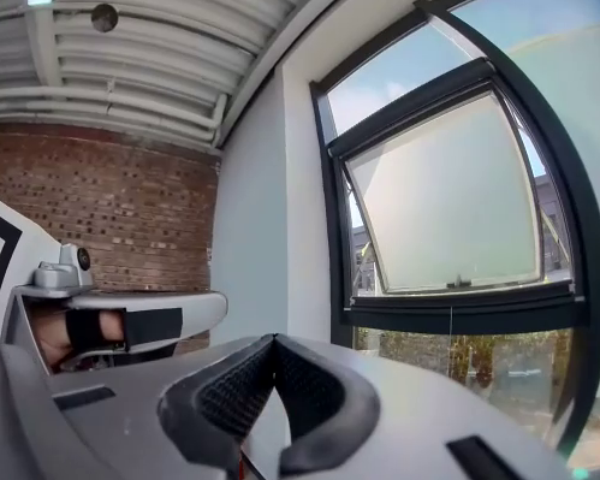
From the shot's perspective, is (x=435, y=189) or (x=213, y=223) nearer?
(x=435, y=189)

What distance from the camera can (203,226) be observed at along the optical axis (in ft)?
5.008

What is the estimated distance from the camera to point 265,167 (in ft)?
3.021

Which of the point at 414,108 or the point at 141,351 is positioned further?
the point at 414,108

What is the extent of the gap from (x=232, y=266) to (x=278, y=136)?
0.801 m

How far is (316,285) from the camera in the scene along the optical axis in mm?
744

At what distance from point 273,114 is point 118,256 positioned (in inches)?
59.46

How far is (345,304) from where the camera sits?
0.765 m

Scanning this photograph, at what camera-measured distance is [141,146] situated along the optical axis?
4.013 ft

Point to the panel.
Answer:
(446, 206)

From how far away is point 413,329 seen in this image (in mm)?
560

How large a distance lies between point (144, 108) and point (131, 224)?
0.965 meters

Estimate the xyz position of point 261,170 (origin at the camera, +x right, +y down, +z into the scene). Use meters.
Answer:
(-0.205, -0.386, 0.951)

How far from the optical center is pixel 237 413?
6.0 cm

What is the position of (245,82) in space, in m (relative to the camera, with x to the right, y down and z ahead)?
(-0.400, -1.294, 1.177)

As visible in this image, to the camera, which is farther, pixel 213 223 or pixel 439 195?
pixel 213 223

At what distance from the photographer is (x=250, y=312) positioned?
82.2cm
